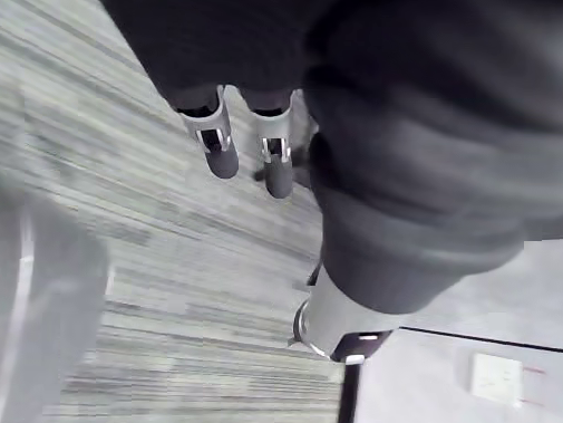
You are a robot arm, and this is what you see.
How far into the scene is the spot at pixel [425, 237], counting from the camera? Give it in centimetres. Maybe 6.0 centimetres.
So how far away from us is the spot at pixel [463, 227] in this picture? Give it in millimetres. That's 58 millimetres.
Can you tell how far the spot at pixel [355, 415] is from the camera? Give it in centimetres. The spot at pixel [355, 415] sits about 83.1 centimetres away.
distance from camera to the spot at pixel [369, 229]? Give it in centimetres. The camera is 6.3 centimetres from the spot at pixel [369, 229].
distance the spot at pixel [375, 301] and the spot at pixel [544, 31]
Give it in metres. Roughly 0.064 metres.
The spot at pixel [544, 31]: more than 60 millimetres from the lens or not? no
